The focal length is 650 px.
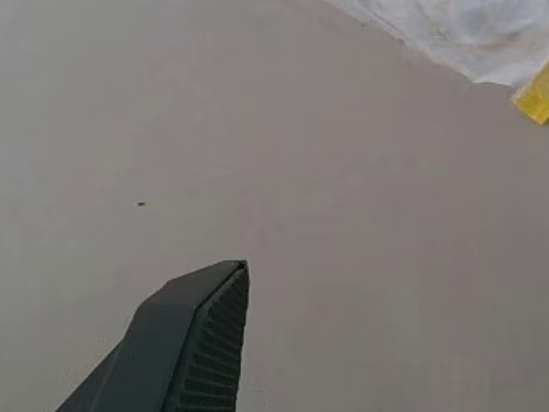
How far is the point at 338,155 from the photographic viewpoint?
0.522ft

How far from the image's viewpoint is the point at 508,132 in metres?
0.161

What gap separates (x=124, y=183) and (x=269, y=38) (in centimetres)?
5.6

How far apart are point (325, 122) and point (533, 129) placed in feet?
0.175

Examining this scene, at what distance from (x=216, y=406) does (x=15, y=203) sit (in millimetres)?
93

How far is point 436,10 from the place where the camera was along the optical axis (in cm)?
17.6

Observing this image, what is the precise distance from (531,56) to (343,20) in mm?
51

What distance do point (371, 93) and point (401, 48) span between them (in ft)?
0.056

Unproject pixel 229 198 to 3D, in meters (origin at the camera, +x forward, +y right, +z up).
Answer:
(0.153, -0.010, 0.002)

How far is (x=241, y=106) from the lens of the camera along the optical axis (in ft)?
0.547

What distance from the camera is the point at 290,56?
174mm

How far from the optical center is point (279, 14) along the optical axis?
18.1cm

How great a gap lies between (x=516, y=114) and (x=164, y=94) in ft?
0.295

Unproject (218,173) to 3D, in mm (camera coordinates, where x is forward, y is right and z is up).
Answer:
(157, -13, 8)

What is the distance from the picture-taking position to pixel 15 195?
154 mm

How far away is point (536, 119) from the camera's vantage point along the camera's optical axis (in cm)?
16.1

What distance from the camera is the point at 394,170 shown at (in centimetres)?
15.6

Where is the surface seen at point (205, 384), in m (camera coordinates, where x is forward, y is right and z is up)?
(0.075, -0.008, -0.020)
